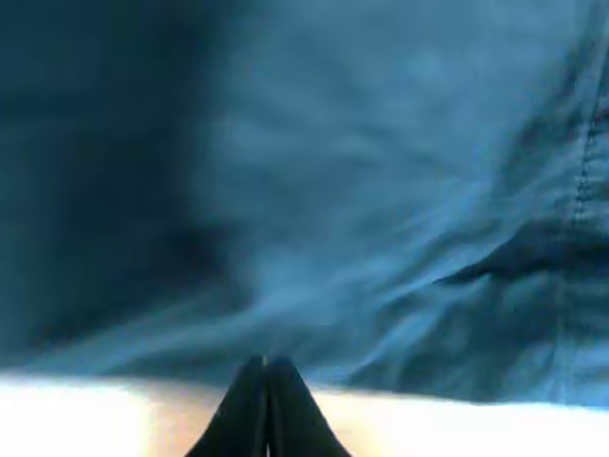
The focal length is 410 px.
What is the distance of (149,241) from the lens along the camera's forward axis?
122 millimetres

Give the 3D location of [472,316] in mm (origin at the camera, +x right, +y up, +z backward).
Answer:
(56, -29, -143)

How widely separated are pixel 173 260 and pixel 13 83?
0.06 metres

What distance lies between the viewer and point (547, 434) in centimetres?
16.8

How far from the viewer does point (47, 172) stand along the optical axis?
0.11 meters

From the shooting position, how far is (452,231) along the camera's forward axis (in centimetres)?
12.9

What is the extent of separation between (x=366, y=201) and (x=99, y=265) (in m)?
0.09

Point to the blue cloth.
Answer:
[308,191]

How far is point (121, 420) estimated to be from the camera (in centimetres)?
16.2

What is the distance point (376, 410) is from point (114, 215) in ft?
0.39

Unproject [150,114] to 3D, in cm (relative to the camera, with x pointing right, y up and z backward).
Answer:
(-4.0, 2.9, -10.3)

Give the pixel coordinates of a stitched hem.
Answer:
(600, 165)

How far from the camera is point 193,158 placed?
0.11m

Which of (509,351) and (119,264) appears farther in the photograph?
(509,351)

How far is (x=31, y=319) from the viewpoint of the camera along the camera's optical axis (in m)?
0.13

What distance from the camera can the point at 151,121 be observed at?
10.4 cm

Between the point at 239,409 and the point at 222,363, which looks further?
the point at 222,363

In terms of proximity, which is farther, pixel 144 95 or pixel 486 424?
pixel 486 424
